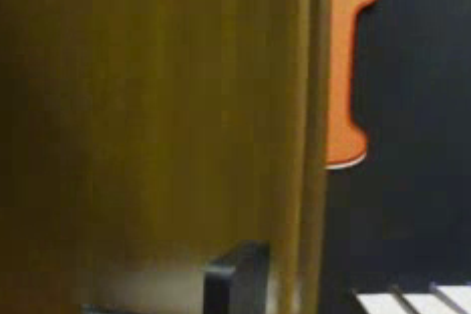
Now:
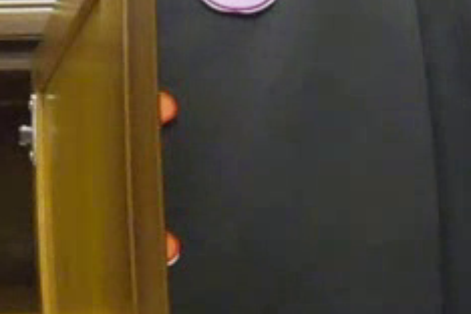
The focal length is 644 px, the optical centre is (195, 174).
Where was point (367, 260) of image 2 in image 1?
out of view
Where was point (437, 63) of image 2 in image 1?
out of view
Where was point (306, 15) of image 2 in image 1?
out of view
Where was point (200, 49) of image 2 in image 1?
out of view
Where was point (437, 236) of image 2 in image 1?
out of view
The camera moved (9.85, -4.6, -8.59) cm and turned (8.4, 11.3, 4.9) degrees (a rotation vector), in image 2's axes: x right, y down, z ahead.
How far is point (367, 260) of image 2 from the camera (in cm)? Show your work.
Same point in image 1: out of view, so can't triangulate
Estimated depth: about 107.7 cm
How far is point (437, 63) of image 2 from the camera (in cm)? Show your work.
Same point in image 1: out of view, so can't triangulate
Estimated depth: about 115.8 cm
